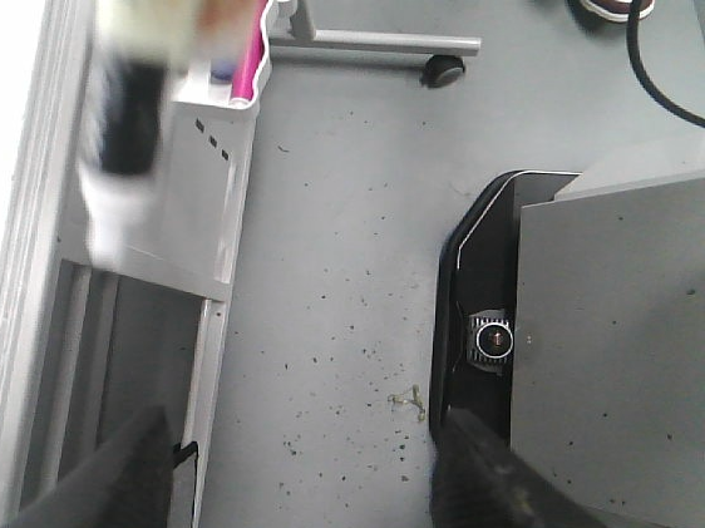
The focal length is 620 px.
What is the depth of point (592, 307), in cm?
63.9
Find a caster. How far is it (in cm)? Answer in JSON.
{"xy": [444, 69], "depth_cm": 101.3}
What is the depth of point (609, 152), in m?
1.004
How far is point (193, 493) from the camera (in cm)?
60.7
